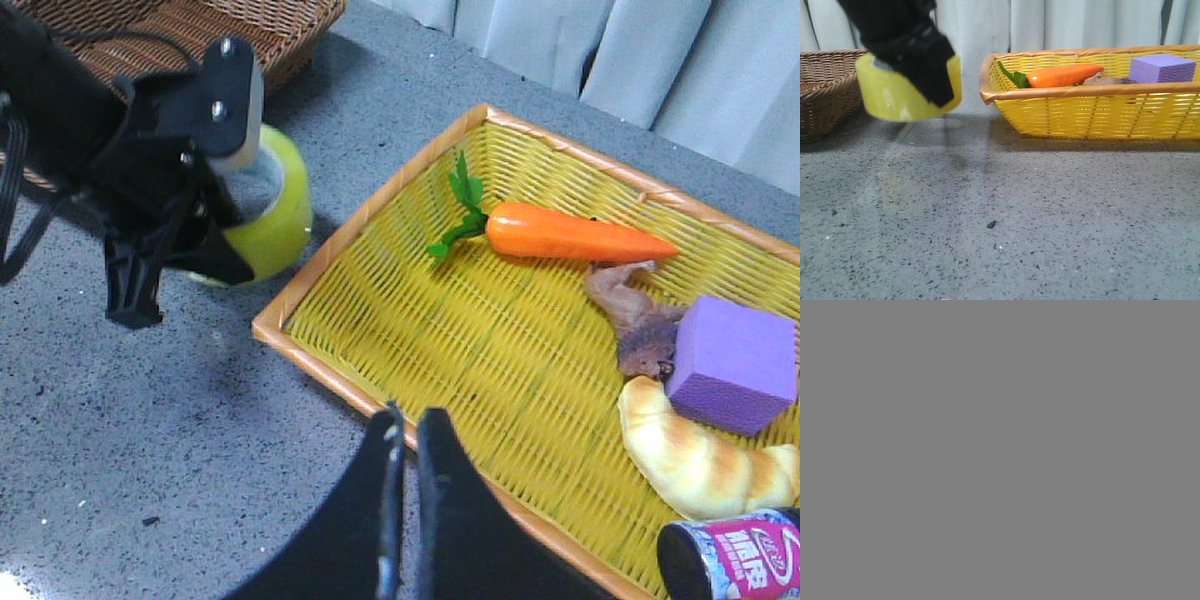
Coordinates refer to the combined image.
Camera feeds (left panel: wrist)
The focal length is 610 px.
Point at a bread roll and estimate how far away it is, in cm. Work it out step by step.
Location: (701, 457)
Endpoints: (676, 512), (716, 432)
Size in pixels = sqrt((716 - 676)**2 + (512 - 432)**2) = 89 px
True size ~ 5.3 cm
Depth = focal length * true size / size in pixels = 610 * 5.3 / 89 = 36.3 cm
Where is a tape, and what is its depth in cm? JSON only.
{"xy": [272, 212], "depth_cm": 38.7}
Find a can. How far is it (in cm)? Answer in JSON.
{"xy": [732, 555], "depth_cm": 31.0}
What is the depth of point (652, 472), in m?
0.369
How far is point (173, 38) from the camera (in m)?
0.624
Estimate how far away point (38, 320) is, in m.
0.427
